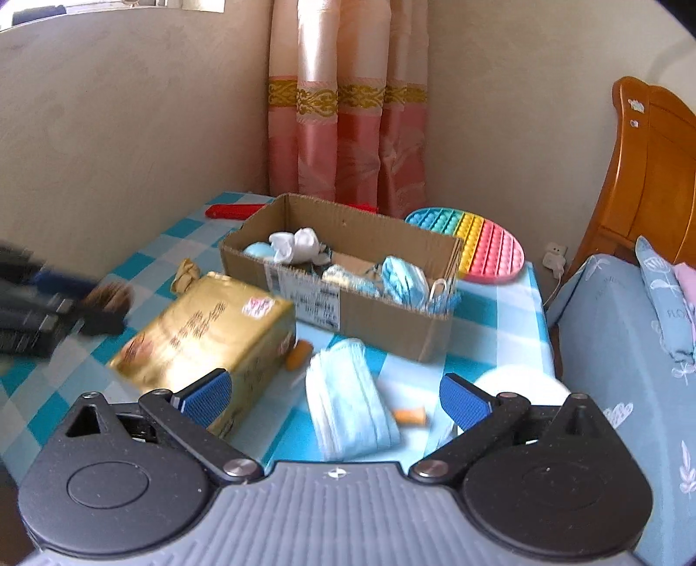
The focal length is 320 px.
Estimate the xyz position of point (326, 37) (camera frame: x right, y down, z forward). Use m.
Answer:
(-0.021, -0.433, 0.405)

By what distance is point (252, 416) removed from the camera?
24.4 centimetres

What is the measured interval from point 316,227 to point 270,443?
0.273 meters

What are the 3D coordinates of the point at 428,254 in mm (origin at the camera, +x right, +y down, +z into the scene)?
(106, -53, 367)

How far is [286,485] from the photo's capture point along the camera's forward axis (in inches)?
2.05

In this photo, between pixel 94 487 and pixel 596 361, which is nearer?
pixel 94 487

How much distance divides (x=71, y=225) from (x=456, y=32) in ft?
3.685

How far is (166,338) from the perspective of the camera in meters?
0.220

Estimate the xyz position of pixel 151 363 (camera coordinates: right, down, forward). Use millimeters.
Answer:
(-133, 45, 201)

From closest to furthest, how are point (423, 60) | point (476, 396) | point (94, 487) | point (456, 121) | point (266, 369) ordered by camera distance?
point (94, 487) < point (476, 396) < point (266, 369) < point (423, 60) < point (456, 121)

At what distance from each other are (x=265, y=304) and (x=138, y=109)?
351mm

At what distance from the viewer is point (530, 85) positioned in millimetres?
736

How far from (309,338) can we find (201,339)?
0.117m

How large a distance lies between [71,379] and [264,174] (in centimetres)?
60.0

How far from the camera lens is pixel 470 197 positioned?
3.485ft

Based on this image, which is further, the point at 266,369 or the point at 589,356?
the point at 589,356

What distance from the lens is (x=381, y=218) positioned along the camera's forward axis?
366 millimetres

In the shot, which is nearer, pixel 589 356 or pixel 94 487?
pixel 94 487

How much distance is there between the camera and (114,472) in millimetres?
47

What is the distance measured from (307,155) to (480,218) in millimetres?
335

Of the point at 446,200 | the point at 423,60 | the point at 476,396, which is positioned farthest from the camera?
the point at 446,200

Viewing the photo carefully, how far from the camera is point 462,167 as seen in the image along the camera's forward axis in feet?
3.303

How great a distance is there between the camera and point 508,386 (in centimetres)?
19.3
